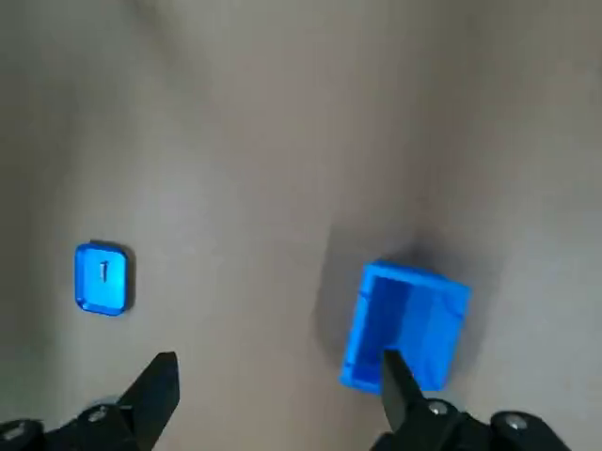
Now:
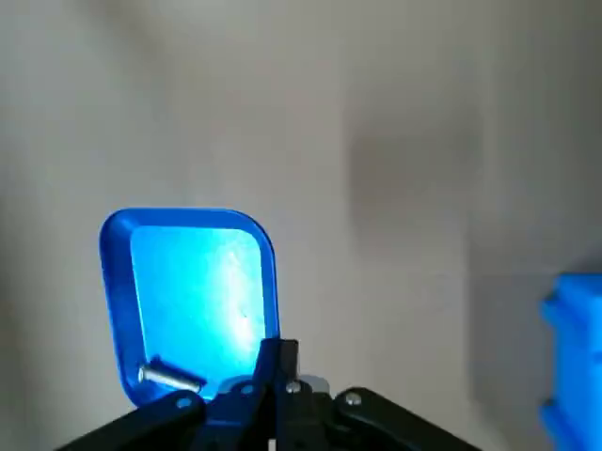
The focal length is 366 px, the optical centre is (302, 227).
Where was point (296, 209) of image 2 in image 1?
[240, 185]
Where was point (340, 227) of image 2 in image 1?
[264, 203]
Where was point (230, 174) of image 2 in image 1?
[205, 153]
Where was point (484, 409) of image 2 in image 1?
[321, 330]
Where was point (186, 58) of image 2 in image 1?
[195, 73]
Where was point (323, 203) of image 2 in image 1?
[257, 186]
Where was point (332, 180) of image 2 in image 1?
[266, 173]
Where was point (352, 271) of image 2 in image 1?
[264, 231]
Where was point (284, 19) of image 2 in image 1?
[261, 70]
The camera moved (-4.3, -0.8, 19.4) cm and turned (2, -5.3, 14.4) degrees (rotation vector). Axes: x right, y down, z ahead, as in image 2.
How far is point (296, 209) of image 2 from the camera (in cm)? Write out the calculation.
Same point in image 1: (240, 185)
Lens distortion: small
Without the rotation = (240, 185) rotated by (-2, 5.3, -14.4) degrees = (267, 210)
Parallax in x = 267 - 296 = -29 px
Pixels from centre = 267 - 302 = -35 px
Depth = (focal length * move right - pixels from centre * move ahead) / parallax = (366 * (-4.3) - (-35) * 19.4) / (-29) = (-1573.8 - (-679)) / (-29) = -894.8 / (-29) = 30.9 cm
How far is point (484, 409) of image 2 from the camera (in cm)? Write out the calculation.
Same point in image 1: (321, 330)
Lens distortion: small
Without the rotation = (321, 330) rotated by (-2, 5.3, -14.4) degrees = (383, 333)
Parallax in x = 383 - 484 = -101 px
Pixels from centre = 383 - 302 = 81 px
Depth = (focal length * move right - pixels from centre * move ahead) / parallax = (366 * (-4.3) - 81 * 19.4) / (-101) = (-1573.8 - 1571.4) / (-101) = -3145.2 / (-101) = 31.1 cm
